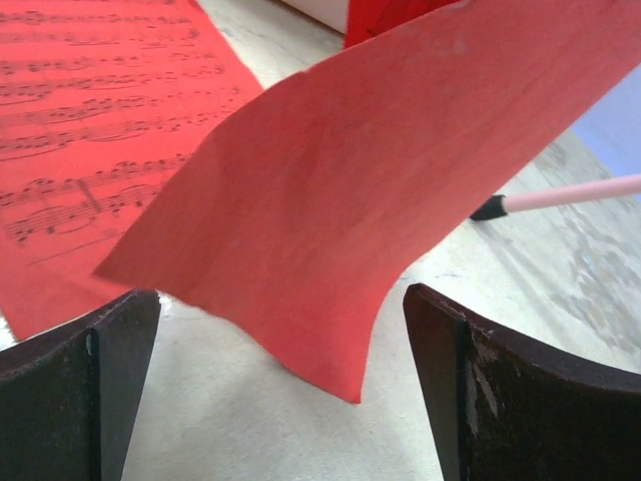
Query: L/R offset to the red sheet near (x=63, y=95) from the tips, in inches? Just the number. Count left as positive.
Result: 4.8
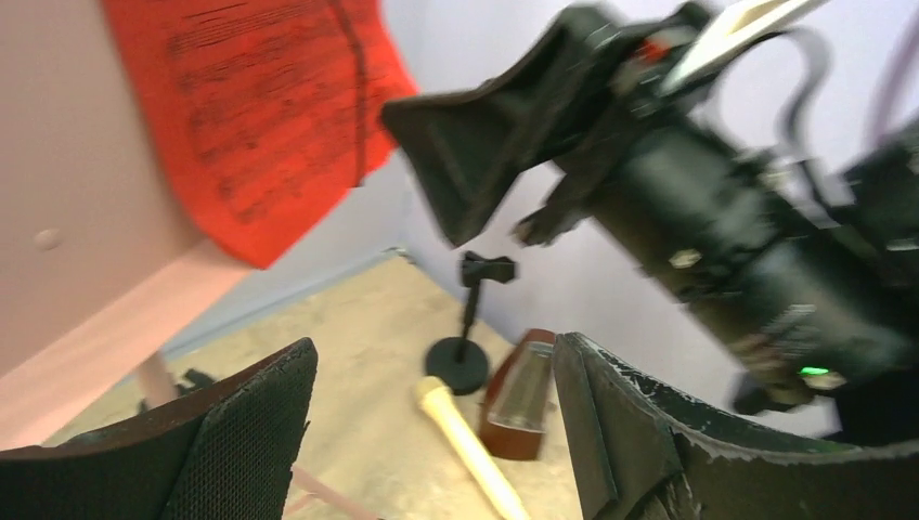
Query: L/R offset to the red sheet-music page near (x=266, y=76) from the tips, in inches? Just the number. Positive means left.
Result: 4.1
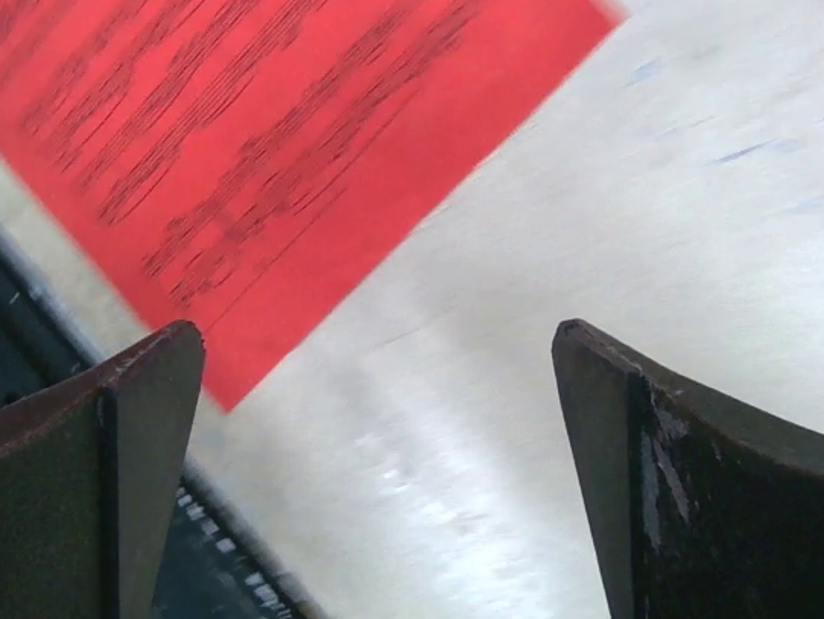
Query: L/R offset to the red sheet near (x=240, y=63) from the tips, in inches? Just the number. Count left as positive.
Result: 2.1
